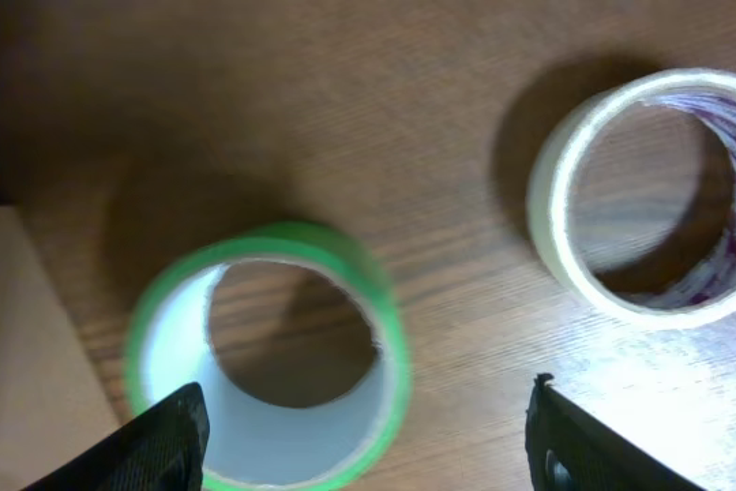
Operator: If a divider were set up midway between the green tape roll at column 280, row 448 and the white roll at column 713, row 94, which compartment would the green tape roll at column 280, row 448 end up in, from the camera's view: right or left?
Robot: Left
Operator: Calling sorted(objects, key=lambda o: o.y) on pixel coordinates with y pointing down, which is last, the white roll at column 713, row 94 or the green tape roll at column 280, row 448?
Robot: The green tape roll
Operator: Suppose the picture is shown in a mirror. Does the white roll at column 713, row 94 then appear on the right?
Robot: No
